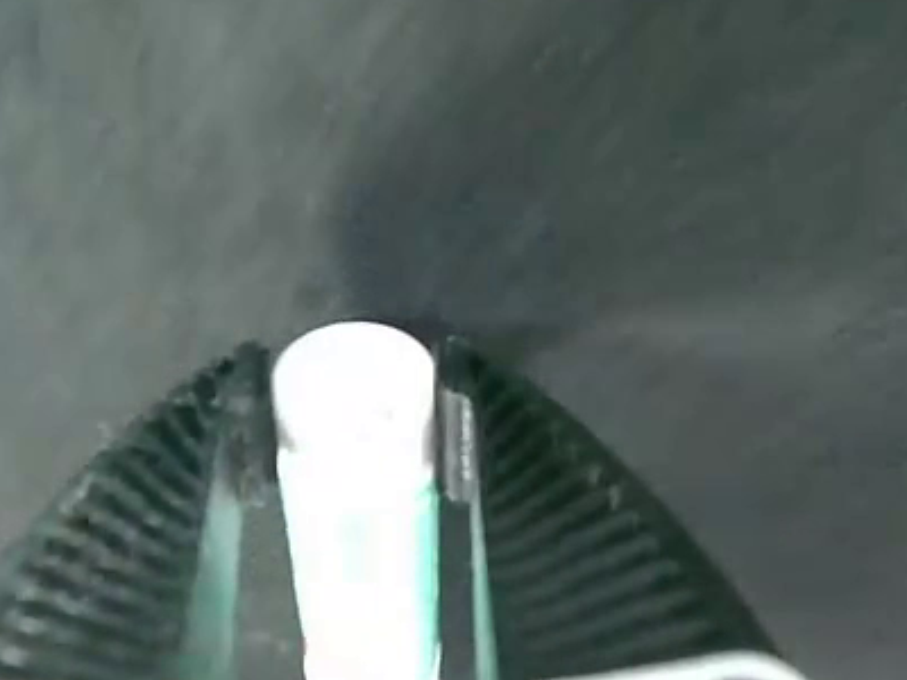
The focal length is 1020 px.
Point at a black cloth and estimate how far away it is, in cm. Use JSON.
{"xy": [710, 53], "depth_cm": 10.6}
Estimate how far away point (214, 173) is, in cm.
12.1
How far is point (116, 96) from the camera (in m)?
0.116
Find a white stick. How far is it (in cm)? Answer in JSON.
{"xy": [361, 574], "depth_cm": 12.8}
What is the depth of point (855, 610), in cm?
15.6
